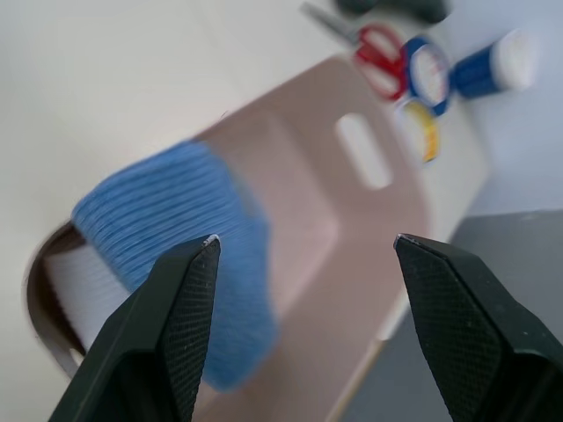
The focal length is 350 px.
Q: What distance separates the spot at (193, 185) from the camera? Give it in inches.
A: The camera is 5.6 inches from the spot at (193, 185).
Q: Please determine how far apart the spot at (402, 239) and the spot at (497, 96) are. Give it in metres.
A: Straight line: 0.563 metres.
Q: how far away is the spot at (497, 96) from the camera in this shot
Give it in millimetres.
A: Approximately 538 millimetres.
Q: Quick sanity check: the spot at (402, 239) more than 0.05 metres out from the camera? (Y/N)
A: Y
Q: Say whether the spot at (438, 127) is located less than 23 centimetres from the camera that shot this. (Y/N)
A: N
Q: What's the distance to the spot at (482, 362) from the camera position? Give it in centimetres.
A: That's 6.3 centimetres.
